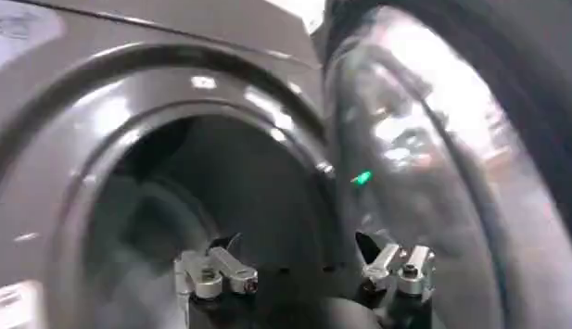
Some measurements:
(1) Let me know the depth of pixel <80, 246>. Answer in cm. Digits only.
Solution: 30.2
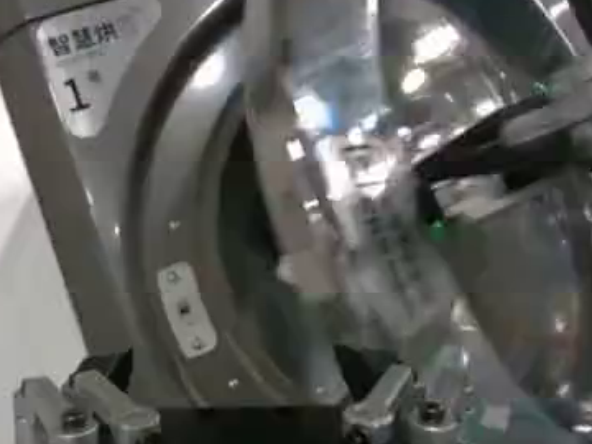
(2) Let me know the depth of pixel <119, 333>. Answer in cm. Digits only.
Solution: 48.8
